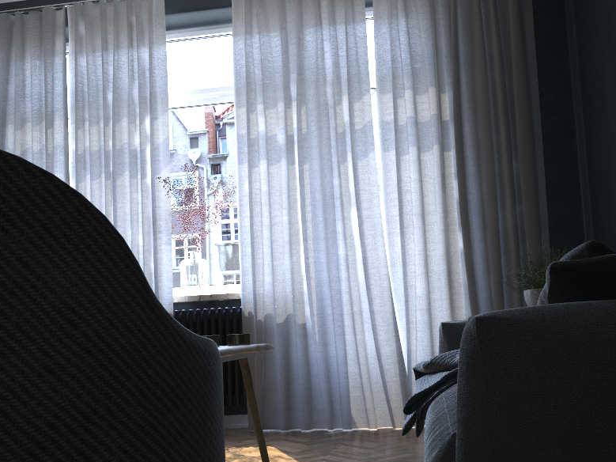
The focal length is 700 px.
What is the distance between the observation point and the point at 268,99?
434cm

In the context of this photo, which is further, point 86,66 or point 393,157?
point 86,66

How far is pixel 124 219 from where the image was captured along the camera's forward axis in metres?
4.43

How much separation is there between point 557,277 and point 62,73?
4314 mm

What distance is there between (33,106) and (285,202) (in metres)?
1.82

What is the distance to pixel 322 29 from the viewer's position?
14.3 ft

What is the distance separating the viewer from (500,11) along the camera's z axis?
4.23m

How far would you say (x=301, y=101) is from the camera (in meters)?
4.30

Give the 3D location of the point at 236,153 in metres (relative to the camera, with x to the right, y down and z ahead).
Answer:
(-0.44, -0.48, 4.38)

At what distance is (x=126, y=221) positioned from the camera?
175 inches

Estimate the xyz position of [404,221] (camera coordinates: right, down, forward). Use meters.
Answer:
(0.56, -0.06, 4.09)

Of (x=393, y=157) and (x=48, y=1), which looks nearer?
(x=393, y=157)

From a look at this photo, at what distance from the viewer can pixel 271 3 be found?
14.7ft

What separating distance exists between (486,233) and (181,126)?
2.20 m

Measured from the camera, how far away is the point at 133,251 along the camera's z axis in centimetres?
436

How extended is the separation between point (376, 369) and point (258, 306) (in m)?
0.79

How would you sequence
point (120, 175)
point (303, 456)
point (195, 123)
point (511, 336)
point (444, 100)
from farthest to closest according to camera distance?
point (195, 123) > point (120, 175) > point (444, 100) > point (303, 456) > point (511, 336)

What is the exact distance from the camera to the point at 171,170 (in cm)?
485

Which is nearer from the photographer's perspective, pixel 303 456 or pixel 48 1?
pixel 303 456

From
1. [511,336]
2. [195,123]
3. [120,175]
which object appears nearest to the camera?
[511,336]

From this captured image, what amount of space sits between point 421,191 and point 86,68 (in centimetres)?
231

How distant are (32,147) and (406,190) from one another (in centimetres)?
244

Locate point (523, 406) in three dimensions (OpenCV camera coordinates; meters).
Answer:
(0.26, 0.21, 0.82)
